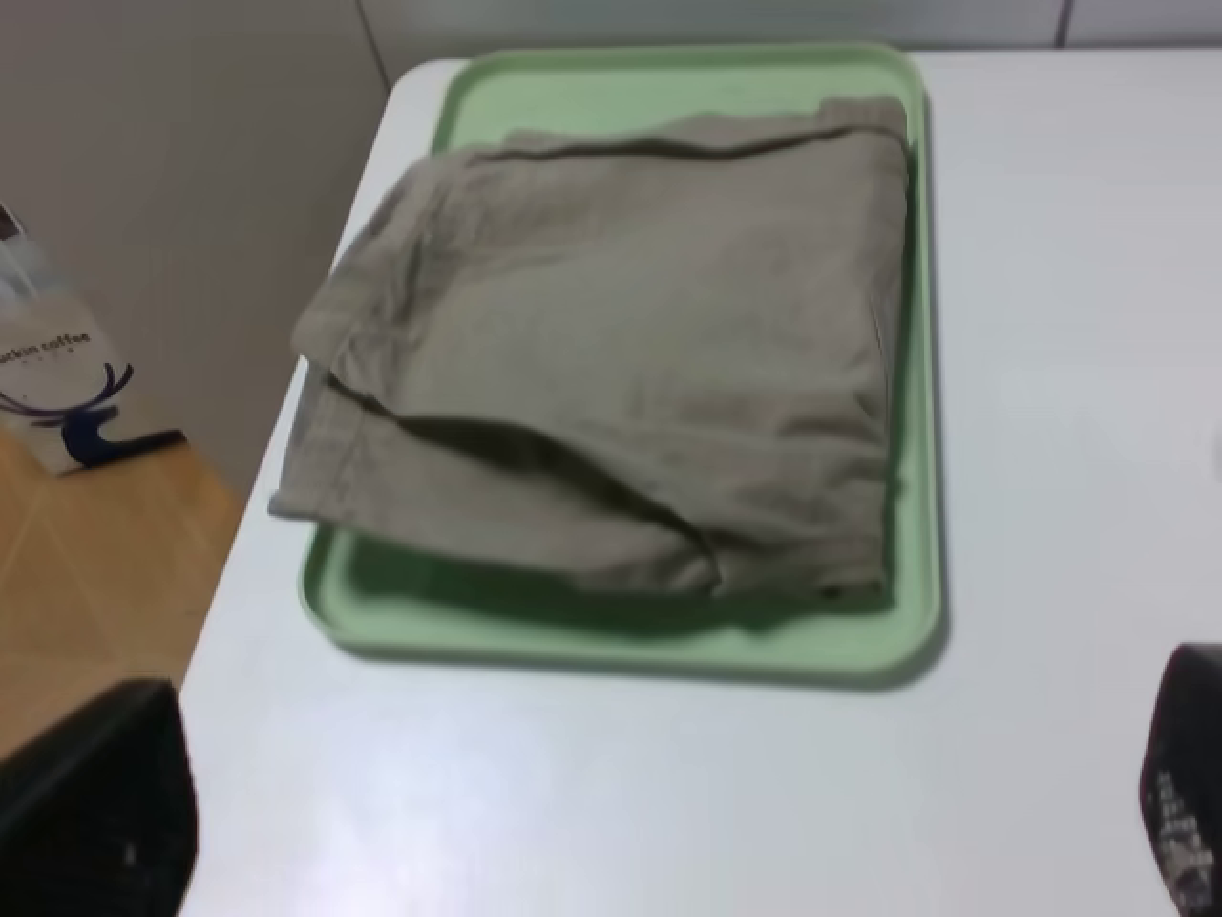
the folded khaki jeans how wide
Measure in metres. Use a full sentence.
The breadth of the folded khaki jeans is about 0.260 meters.
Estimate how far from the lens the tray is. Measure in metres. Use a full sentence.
Seen from the camera, the tray lies at a depth of 0.465 meters.
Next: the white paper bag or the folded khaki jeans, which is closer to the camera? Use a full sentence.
Of the white paper bag and the folded khaki jeans, the shallower in depth is the folded khaki jeans.
